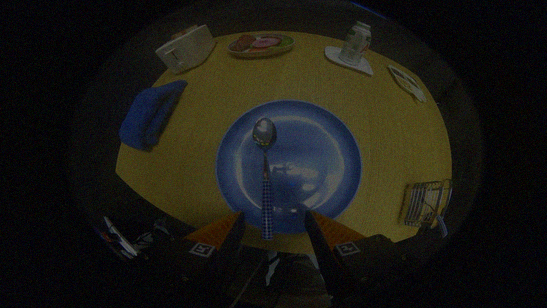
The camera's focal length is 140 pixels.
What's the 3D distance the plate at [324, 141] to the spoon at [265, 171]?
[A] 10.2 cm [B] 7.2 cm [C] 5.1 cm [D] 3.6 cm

[A] 10.2 cm

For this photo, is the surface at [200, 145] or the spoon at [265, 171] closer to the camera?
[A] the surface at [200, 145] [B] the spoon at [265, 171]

[B] the spoon at [265, 171]

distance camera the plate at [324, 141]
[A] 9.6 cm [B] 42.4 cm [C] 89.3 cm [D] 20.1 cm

[D] 20.1 cm

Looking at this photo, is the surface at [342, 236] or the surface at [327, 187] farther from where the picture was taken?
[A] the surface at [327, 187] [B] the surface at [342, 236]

[A] the surface at [327, 187]

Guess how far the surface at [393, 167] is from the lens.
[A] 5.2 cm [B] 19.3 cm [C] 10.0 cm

[B] 19.3 cm

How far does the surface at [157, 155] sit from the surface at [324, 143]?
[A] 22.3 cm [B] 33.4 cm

[B] 33.4 cm

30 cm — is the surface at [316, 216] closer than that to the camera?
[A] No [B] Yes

[B] Yes

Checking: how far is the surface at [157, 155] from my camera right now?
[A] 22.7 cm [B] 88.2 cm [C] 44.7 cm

[A] 22.7 cm

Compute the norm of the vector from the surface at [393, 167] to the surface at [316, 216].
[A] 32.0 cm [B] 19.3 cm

[B] 19.3 cm

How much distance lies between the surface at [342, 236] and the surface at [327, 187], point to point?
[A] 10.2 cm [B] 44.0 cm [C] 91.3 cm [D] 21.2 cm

[A] 10.2 cm

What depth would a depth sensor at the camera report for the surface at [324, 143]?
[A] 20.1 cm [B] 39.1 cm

[A] 20.1 cm

